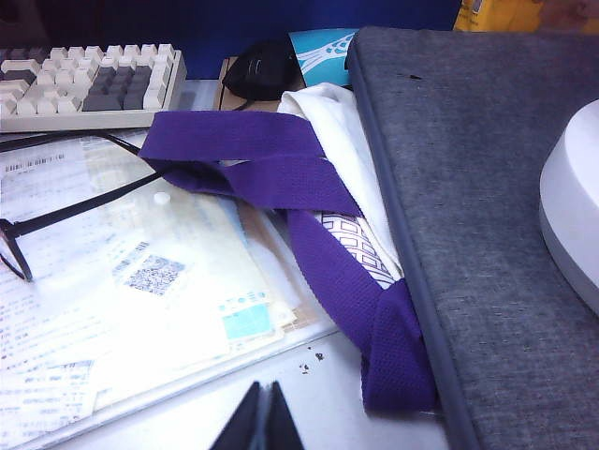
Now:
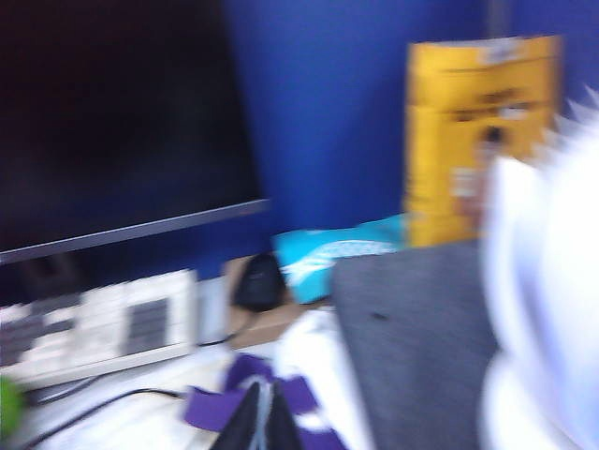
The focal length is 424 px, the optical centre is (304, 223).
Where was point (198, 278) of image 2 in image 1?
[191, 75]
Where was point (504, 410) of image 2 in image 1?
[586, 150]
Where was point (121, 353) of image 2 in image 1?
[82, 106]
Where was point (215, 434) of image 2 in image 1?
[184, 192]
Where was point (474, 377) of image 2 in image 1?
[531, 147]
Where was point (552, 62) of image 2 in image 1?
out of view
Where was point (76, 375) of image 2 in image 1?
[25, 121]
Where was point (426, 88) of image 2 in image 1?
out of view
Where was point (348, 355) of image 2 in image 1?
[367, 113]
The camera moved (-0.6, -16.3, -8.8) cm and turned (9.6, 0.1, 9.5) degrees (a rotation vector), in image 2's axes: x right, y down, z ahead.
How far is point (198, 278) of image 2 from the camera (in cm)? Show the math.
In image 1: (191, 75)
Lens distortion: small
Corrected for the turn = (191, 75) rotated by (-9.6, -0.1, -9.5) degrees = (178, 170)
Parallax in y = 170 - 278 = -108 px
Pixels from centre = 170 - 223 = -53 px
Depth = (focal length * move down - pixels from centre * move ahead) / parallax = (424 * (-16.3) - (-53) * (-8.8)) / (-108) = (-6911.2 - 466.4) / (-108) = -7377.6 / (-108) = 68.3 cm
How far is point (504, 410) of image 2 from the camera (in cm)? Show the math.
In image 1: (586, 150)
Lens distortion: small
Corrected for the turn = (586, 150) rotated by (-9.6, -0.1, -9.5) degrees = (569, 177)
Parallax in y = 177 - 410 = -233 px
Pixels from centre = 177 - 223 = -46 px
Depth = (focal length * move down - pixels from centre * move ahead) / parallax = (424 * (-16.3) - (-46) * (-8.8)) / (-233) = (-6911.2 - 404.8) / (-233) = -7316 / (-233) = 31.4 cm
